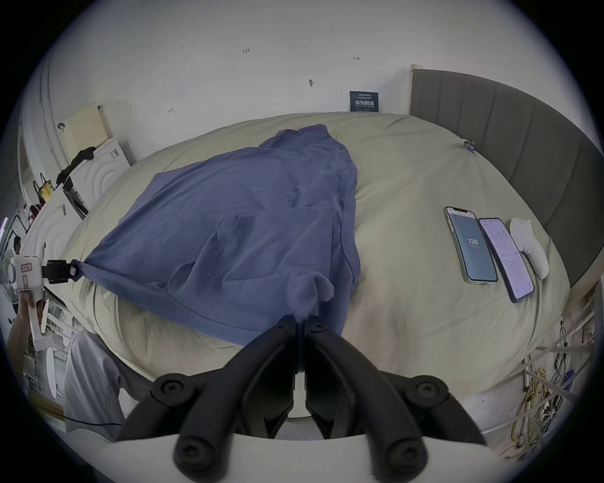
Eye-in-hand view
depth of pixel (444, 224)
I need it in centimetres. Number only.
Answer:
22.5
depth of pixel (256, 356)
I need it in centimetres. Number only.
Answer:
6.5
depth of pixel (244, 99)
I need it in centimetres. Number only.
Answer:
83.3
